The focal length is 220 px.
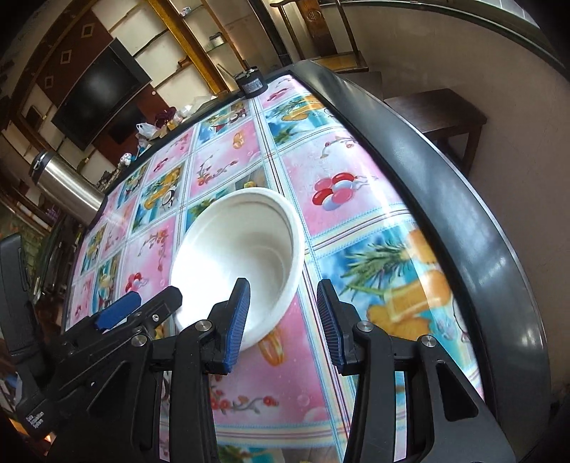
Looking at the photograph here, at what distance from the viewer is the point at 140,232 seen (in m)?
0.319

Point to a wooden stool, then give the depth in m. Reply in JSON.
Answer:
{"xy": [438, 110], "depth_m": 0.545}

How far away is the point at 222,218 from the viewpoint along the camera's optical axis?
0.647ft

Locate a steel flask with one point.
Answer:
(68, 189)

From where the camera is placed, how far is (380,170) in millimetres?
195

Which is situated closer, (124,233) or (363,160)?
(363,160)

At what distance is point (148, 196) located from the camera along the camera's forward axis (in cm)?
37.6

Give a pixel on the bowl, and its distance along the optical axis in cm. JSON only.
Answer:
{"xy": [242, 249], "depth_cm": 20.6}

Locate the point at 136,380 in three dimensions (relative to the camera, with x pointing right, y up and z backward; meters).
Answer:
(-0.047, -0.048, -0.047)

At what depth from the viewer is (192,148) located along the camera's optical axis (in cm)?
39.2

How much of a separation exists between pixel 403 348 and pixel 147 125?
8.289 feet

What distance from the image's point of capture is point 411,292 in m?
0.129

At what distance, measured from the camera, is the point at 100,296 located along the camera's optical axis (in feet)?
0.974

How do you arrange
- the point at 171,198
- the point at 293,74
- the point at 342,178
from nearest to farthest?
the point at 342,178, the point at 171,198, the point at 293,74

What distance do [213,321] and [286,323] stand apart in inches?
3.52

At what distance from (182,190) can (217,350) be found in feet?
1.017

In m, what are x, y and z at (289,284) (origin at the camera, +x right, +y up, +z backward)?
(0.004, -0.029, -0.121)

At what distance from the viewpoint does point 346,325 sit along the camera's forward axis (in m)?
0.078

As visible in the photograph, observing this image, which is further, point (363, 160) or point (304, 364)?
point (363, 160)

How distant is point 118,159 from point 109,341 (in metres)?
2.902
